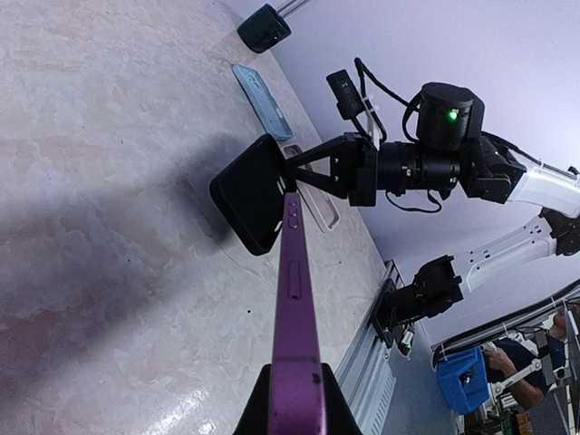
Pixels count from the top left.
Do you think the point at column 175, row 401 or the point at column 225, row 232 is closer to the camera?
I'd say the point at column 175, row 401.
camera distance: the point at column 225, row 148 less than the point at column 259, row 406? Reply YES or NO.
NO
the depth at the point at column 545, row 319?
Around 59.9 cm.
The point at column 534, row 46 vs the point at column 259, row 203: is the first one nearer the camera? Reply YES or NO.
NO
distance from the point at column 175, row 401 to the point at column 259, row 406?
The distance is about 14.5 cm.
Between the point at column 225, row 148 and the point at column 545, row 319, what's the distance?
It comes to 82.5 cm.
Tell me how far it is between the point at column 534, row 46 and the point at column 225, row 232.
About 80.4 cm apart.
